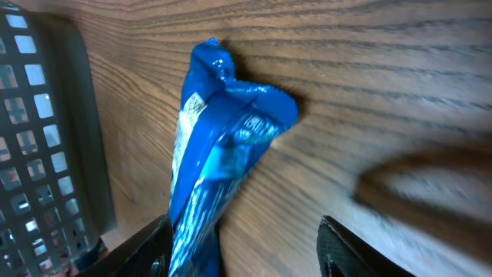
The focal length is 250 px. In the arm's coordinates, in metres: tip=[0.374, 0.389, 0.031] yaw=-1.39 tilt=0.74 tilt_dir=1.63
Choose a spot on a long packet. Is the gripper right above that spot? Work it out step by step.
Long packet: at (236, 112)
Where the gripper would land: (297, 189)
Gap right in the image: about -0.018 m
Gap up in the image: about 0.040 m
Image right, in the arm's axes = (cos(yaw), sin(yaw)) = (cos(-1.39), sin(-1.39)) = (0.180, -0.984)
Image up, in the arm's axes = (-sin(yaw), cos(yaw)) = (0.984, 0.180)
Move = gap right * image right + gap up * image up = -0.018 * (0.180, -0.984) + 0.040 * (0.984, 0.180) = (0.036, 0.025) m
Target = tip + move = (0.374, 0.389) + (0.036, 0.025) = (0.410, 0.414) m
Length of the move = sqrt(0.036^2 + 0.025^2) = 0.044 m
Lined up (within 0.02 m)? 0.044 >= 0.02, so no
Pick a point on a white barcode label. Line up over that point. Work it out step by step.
White barcode label: at (195, 106)
Where the gripper would land: (297, 189)
Gap right in the image: about -0.037 m
Gap up in the image: about 0.040 m
Image right, in the arm's axes = (cos(yaw), sin(yaw)) = (cos(-1.39), sin(-1.39)) = (0.180, -0.984)
Image up, in the arm's axes = (-sin(yaw), cos(yaw)) = (0.984, 0.180)
Move = gap right * image right + gap up * image up = -0.037 * (0.180, -0.984) + 0.040 * (0.984, 0.180) = (0.033, 0.044) m
Target = tip + move = (0.374, 0.389) + (0.033, 0.044) = (0.407, 0.433) m
Length of the move = sqrt(0.033^2 + 0.044^2) = 0.055 m
Lined up already (within 0.02 m)? 0.055 >= 0.02, so no
